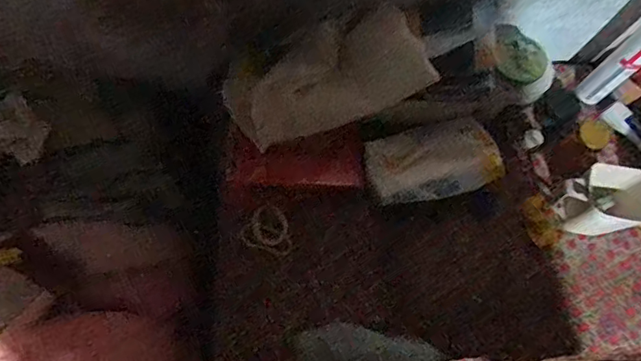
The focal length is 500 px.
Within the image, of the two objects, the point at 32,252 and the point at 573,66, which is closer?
the point at 32,252

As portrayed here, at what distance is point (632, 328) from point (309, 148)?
49.1cm

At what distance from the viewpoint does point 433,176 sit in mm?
679

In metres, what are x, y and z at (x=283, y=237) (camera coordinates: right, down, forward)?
(-0.050, 0.075, 0.655)

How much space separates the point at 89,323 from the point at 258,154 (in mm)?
317

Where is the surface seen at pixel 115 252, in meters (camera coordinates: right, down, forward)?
(-0.286, 0.100, 0.673)

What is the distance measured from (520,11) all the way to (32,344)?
0.78 metres

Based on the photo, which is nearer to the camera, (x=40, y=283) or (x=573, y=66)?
(x=40, y=283)

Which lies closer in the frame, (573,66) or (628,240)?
(628,240)

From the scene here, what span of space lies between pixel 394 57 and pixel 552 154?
295 mm

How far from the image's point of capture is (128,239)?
26.87 inches

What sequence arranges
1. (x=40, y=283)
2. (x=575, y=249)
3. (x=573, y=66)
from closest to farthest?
(x=40, y=283) → (x=575, y=249) → (x=573, y=66)

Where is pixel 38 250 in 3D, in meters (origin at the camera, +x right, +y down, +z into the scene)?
(-0.390, 0.096, 0.663)

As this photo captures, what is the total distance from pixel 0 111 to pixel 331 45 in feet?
1.64

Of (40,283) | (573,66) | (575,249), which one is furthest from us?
(573,66)

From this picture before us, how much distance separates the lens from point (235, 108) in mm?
676

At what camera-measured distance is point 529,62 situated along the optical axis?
0.69 metres

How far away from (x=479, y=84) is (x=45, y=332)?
0.65m

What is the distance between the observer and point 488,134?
69.5 cm

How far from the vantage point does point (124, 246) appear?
67.8cm

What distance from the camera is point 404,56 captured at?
64.6 centimetres

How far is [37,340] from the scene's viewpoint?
605 mm

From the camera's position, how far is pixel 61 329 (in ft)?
2.03
